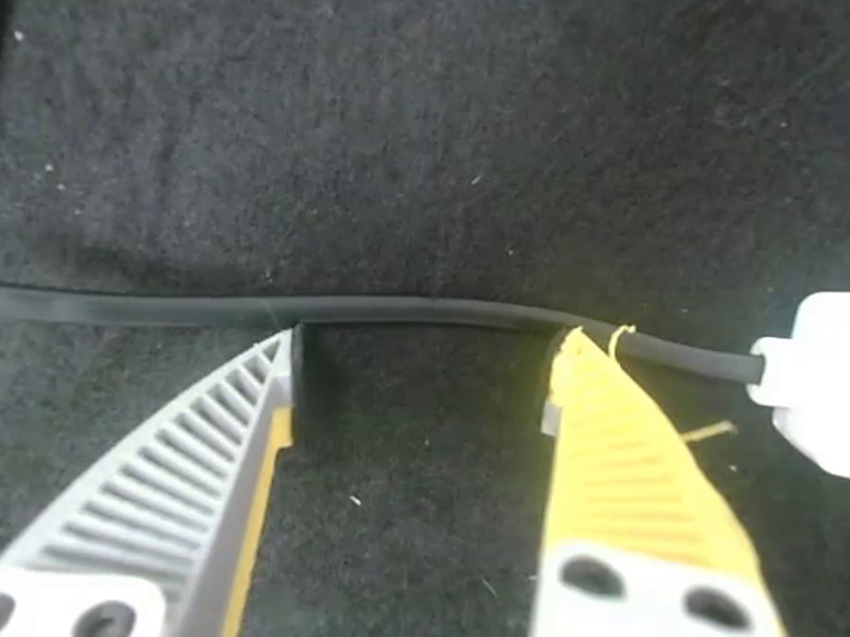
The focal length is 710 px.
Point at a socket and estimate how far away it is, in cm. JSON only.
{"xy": [835, 382], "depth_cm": 11.2}
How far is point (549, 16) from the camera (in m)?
0.11
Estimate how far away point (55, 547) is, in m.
0.08
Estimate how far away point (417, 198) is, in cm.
11.8
